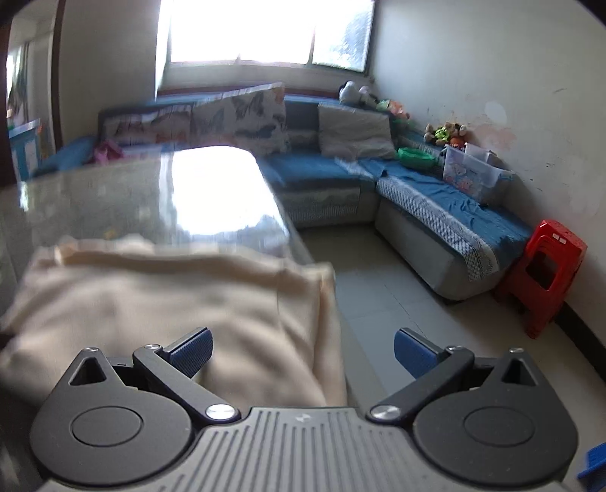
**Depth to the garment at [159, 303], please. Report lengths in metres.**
0.173 m.

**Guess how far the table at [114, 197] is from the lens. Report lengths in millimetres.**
340 mm.

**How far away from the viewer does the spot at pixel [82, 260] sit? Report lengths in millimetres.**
191 mm.

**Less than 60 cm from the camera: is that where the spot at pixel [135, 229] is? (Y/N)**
Y.

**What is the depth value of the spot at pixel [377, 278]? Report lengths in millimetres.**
1336 mm.

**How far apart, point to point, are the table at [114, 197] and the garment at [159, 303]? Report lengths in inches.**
10.9 in.

